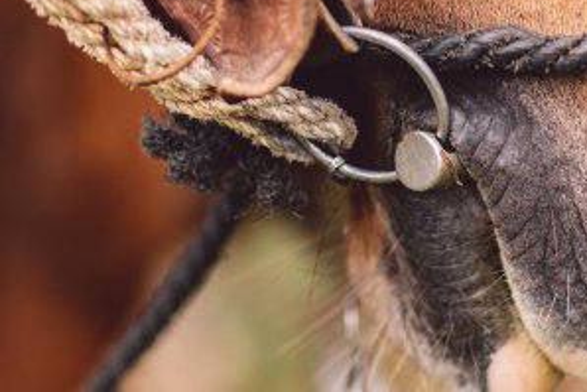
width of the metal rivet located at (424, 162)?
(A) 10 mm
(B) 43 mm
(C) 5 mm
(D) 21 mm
D
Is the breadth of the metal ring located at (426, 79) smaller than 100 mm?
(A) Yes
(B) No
A
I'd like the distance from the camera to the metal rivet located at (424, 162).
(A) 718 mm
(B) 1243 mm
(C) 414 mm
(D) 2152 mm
A
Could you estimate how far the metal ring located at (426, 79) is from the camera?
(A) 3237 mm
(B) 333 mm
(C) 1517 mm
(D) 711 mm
D
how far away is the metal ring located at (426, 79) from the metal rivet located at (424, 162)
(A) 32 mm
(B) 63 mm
A
